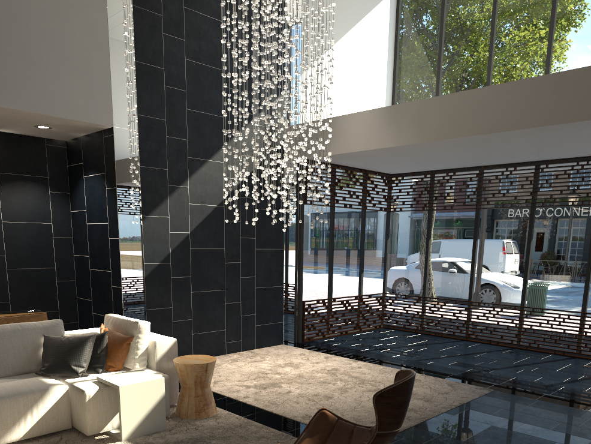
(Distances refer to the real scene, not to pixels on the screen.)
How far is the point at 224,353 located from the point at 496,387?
142 inches

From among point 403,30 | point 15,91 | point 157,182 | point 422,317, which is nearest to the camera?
point 15,91

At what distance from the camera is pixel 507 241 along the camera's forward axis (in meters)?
8.20

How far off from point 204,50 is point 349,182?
3.16m

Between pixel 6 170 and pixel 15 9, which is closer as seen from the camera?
pixel 15 9

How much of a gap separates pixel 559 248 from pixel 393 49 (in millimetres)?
4508

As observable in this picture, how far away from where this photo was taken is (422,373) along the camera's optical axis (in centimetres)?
621

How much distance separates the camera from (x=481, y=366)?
665 centimetres

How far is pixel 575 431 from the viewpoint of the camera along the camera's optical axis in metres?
4.24

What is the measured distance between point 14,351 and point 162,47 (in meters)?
3.92

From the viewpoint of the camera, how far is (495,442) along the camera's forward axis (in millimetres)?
3949

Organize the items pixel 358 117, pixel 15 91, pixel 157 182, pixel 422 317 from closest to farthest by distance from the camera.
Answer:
pixel 15 91 < pixel 157 182 < pixel 358 117 < pixel 422 317

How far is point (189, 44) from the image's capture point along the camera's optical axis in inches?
272

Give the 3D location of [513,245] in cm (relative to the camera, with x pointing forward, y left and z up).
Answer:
(812, -338, -36)

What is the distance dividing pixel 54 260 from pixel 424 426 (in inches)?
202

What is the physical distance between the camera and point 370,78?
9.45m

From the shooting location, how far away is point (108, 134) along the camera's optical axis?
20.4 ft

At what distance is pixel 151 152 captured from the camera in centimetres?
645

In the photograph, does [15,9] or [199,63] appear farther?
[199,63]

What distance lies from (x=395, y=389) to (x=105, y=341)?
2985 mm

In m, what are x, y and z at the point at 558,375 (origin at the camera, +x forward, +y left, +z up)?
(6.22, -3.31, -1.88)

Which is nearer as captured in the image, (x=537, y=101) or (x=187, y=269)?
(x=537, y=101)

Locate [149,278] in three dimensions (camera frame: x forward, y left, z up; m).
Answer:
(6.33, 1.78, -0.68)
